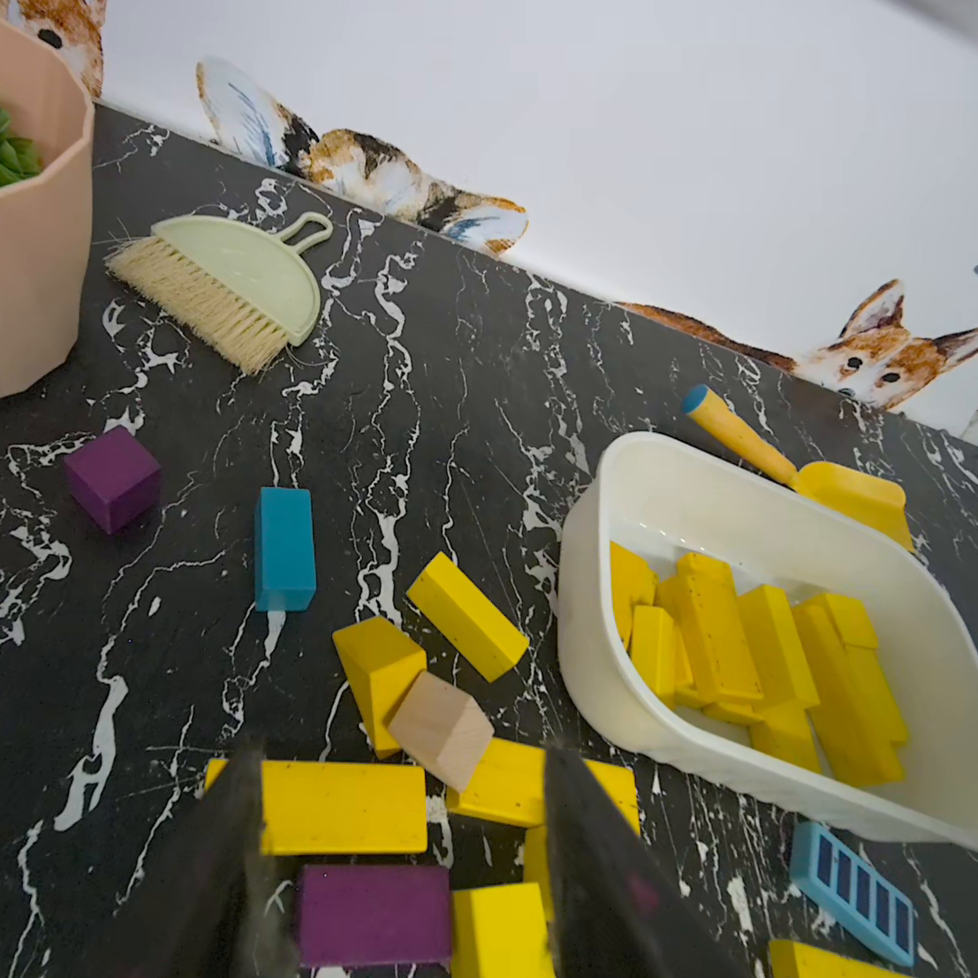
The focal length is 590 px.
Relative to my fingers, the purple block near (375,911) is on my left.
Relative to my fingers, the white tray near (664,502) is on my right.
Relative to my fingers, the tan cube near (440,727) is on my right.
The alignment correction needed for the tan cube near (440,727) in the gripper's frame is 13 mm right and 119 mm down.
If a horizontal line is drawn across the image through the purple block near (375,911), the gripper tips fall above it.
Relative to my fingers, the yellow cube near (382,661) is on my left.
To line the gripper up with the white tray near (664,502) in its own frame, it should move 161 mm right and 109 mm down.
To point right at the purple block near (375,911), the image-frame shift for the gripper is down.
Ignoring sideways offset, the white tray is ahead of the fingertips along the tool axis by 254 mm.
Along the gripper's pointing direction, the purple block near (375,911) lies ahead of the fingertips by 62 mm.
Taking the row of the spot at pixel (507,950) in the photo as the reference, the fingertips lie above it.
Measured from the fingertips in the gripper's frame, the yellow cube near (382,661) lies 11 mm left, 111 mm down and 133 mm forward.
